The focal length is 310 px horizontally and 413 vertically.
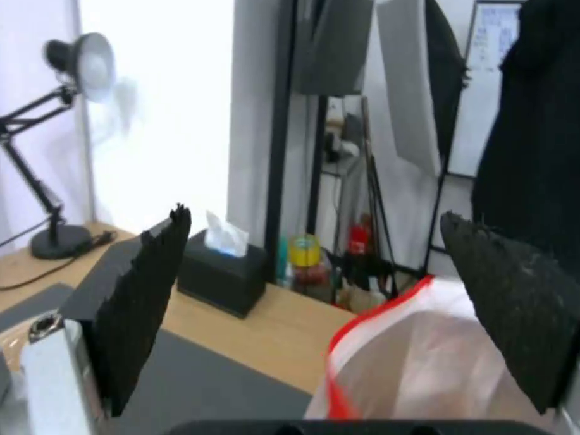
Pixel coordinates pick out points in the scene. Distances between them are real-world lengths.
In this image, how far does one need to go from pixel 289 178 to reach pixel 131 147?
0.54m

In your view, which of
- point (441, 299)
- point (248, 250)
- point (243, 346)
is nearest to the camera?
point (441, 299)

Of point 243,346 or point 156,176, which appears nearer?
point 243,346

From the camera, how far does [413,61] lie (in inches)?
60.77

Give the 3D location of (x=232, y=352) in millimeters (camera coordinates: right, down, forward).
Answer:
(-120, 210, 637)

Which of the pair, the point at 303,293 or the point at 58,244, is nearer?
the point at 58,244

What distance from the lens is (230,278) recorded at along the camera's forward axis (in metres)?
0.71

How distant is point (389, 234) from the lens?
3014 mm

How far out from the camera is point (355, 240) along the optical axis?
2.83m

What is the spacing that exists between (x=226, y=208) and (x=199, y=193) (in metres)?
0.09

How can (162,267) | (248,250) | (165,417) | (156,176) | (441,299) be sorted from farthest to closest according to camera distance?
1. (156,176)
2. (248,250)
3. (165,417)
4. (441,299)
5. (162,267)

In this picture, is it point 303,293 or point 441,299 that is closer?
point 441,299

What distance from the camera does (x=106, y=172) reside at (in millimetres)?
1021

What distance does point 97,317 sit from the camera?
0.07m

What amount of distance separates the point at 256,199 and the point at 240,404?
0.58m

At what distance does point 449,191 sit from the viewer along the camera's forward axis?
262.1 centimetres

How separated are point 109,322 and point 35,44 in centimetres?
125.3

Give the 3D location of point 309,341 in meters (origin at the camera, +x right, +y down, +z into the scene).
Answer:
(0.043, 0.210, 0.693)

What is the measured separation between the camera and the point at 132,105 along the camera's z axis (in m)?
0.93

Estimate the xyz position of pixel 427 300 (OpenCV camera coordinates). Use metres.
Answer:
(0.133, 0.061, 0.297)

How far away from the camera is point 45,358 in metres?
0.06

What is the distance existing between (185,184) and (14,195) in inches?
30.07

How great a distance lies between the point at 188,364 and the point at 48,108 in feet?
2.88
